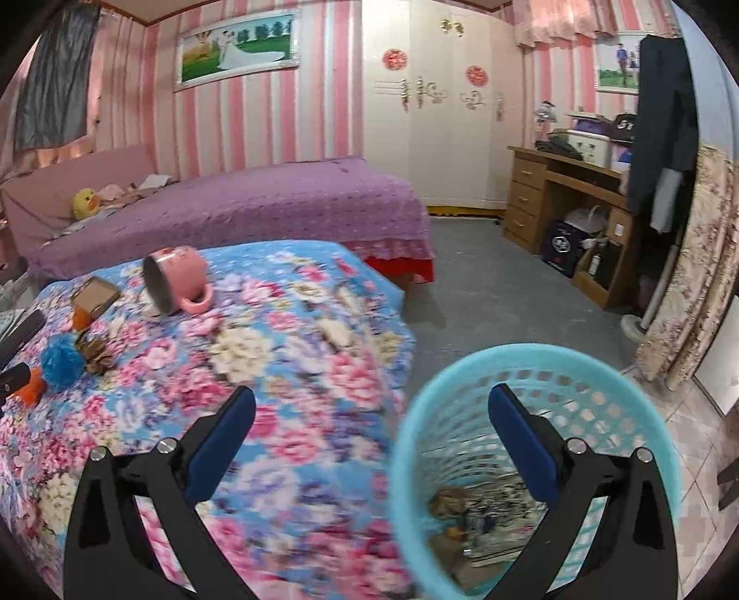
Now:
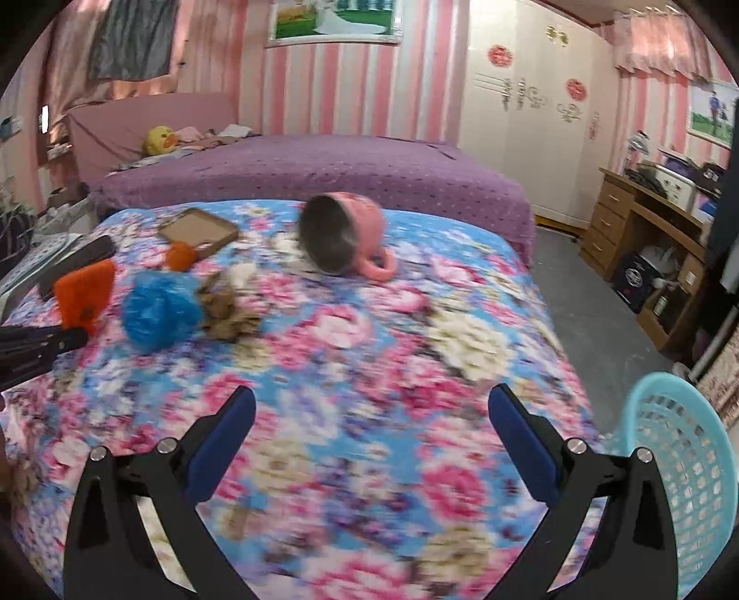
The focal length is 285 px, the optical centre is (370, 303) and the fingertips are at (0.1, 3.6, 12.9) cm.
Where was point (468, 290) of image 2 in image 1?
[261, 305]
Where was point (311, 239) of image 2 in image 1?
[154, 290]
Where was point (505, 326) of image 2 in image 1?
[278, 332]
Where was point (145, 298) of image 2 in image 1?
[50, 353]
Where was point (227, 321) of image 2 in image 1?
[93, 361]
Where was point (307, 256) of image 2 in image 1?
[155, 304]
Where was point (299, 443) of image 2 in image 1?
[119, 431]
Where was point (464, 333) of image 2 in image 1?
[236, 345]
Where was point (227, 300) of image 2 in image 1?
[95, 346]
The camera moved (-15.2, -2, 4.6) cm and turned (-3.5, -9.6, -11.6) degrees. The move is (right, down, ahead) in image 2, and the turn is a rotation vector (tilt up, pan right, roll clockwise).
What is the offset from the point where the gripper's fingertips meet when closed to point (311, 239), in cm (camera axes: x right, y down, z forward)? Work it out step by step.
Match in image 1: (154, 290)
Lens distortion: too large to triangulate
Estimated depth ≈ 27.8 cm
Right of the camera ≈ -5.9 cm
Down from the camera ≈ -6.4 cm
Offset = (right, down, depth) - fingertips = (-5.9, -6.4, 27.8) - (0.1, 3.6, 12.9) = (-6.0, -10.0, 14.9) cm
Is that point where the fingertips would close? no
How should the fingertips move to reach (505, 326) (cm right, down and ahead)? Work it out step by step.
Match in image 1: (278, 332)
Lens distortion: too large to triangulate
Estimated depth ≈ 21.2 cm
Right of the camera ≈ 11.0 cm
Down from the camera ≈ 1.9 cm
Offset = (right, down, depth) - fingertips = (11.0, 1.9, 21.2) - (0.1, 3.6, 12.9) = (10.9, -1.7, 8.3) cm
Is that point where the fingertips would close? no
